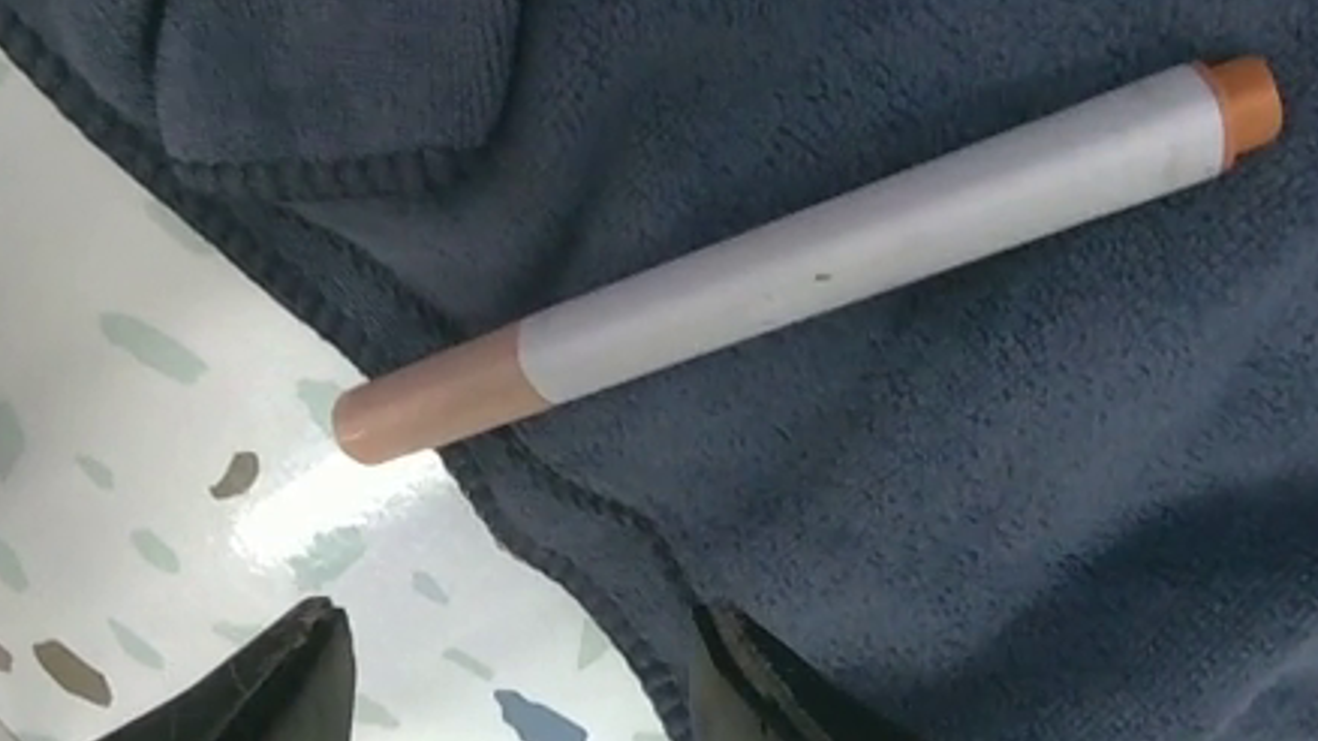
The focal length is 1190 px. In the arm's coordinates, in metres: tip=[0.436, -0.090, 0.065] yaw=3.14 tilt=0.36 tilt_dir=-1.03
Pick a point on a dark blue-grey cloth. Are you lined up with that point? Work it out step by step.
Dark blue-grey cloth: at (473, 28)
Where the gripper would land: (565, 472)
Gap right in the picture ≈ -0.009 m
Gap up in the picture ≈ 0.066 m
Picture right, in the arm's axes = (cos(yaw), sin(yaw)) = (cos(3.14), sin(3.14)) = (-1.000, 0.002)
Picture up, in the arm's axes = (-sin(yaw), cos(yaw)) = (-0.002, -1.000)
Move = gap right × picture right + gap up × picture up = -0.009 × (-1.000, 0.002) + 0.066 × (-0.002, -1.000) = (0.009, -0.066) m
New position = tip + move = (0.436, -0.090) + (0.009, -0.066) = (0.445, -0.156) m
Distance to move = √(0.009² + (-0.066)²) = 0.067 m
Lined up (within 0.02 m)? 0.067 ≥ 0.02, so no
